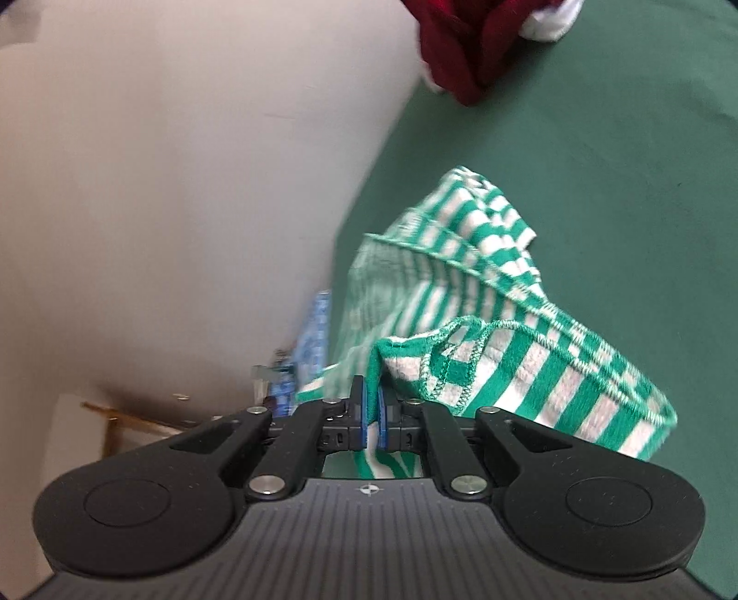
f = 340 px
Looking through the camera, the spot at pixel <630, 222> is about 0.142 meters away.
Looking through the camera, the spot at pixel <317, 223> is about 0.744 meters away.
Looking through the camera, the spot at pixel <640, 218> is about 0.135 meters away.
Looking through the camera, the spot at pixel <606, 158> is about 0.157 meters away.
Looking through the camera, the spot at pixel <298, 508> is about 0.053 meters away.
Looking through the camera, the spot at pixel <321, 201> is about 0.697 meters away.
